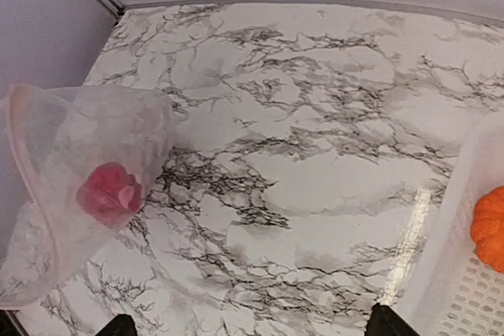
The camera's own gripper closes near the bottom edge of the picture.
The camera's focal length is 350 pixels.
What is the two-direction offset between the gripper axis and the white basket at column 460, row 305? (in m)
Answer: right: 0.206 m, down: 0.158 m
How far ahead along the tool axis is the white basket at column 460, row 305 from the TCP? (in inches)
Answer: 4.6 in
